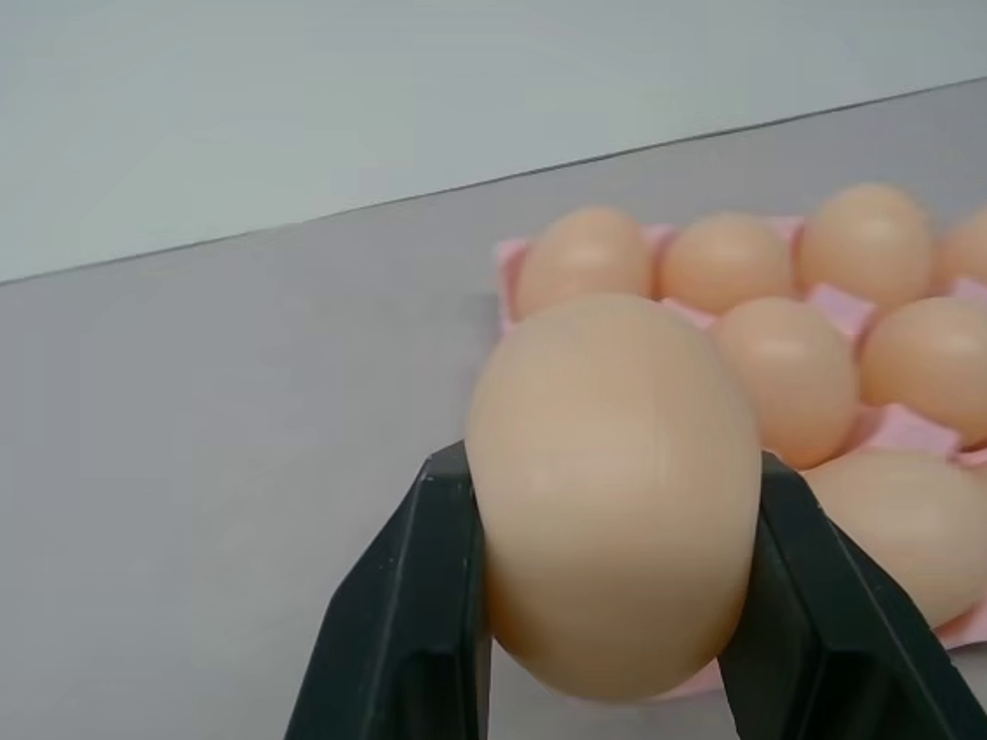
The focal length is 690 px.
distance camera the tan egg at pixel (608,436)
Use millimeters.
69 mm
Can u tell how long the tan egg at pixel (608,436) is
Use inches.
1.8 in
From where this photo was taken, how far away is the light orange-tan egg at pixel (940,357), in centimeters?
16.3 cm
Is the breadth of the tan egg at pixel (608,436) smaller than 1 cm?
no
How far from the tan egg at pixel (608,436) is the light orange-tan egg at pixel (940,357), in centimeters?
13.2 cm
